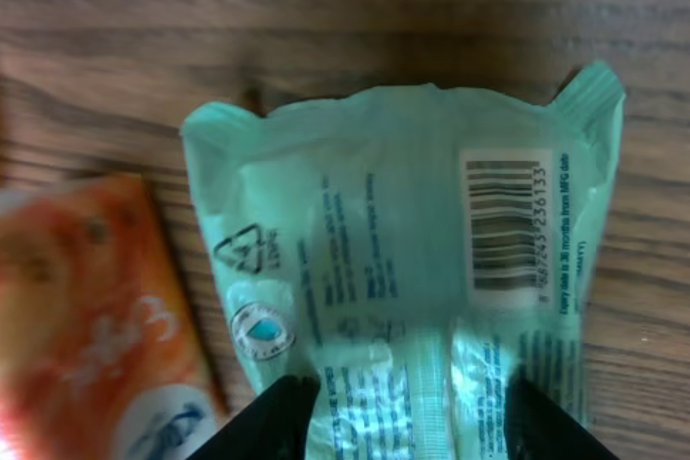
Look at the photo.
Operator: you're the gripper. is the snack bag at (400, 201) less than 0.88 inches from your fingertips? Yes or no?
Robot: no
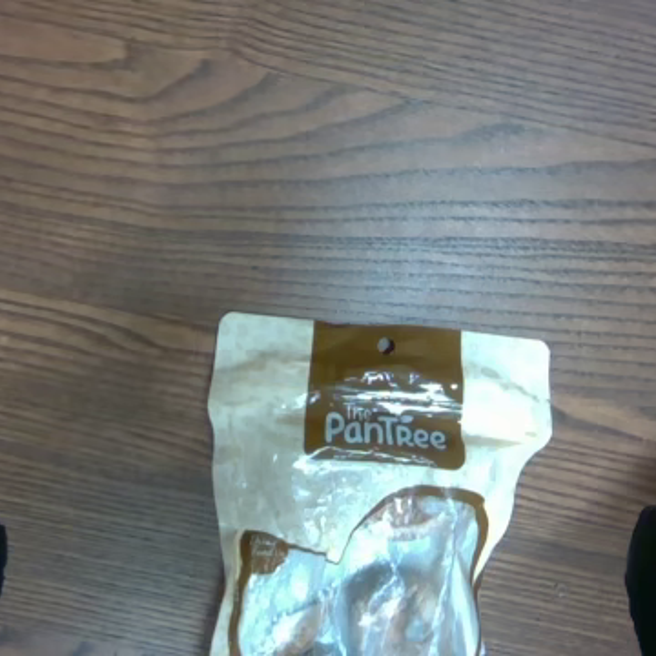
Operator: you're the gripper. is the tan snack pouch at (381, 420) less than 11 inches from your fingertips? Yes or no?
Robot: yes
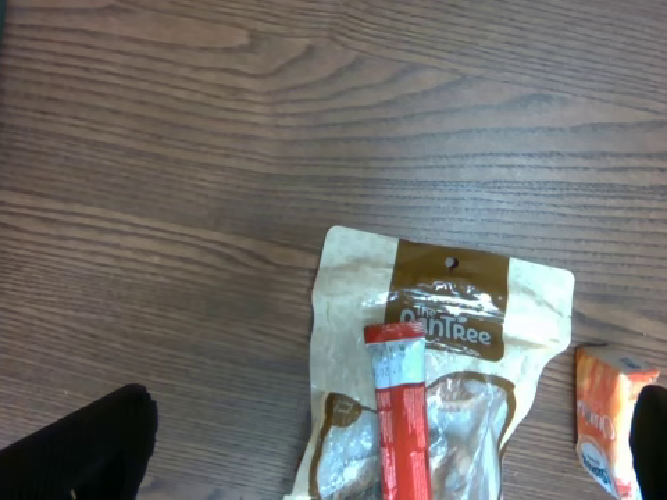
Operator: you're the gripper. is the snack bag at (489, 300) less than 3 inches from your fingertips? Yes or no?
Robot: no
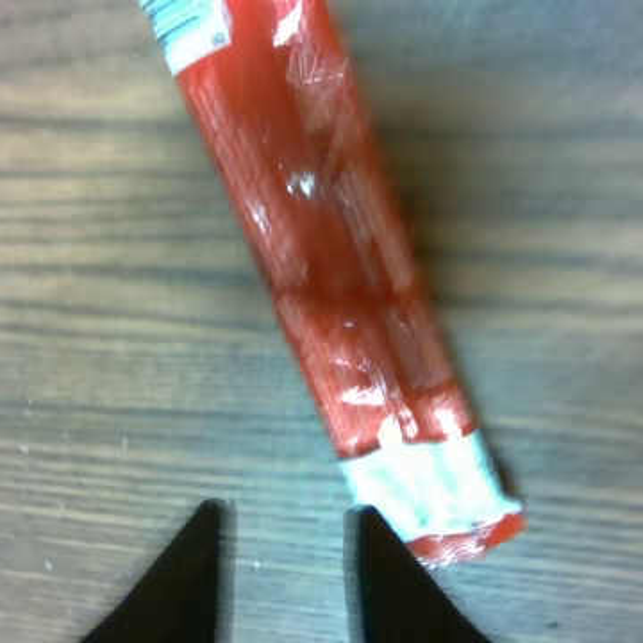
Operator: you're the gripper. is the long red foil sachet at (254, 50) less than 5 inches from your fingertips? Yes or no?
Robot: yes
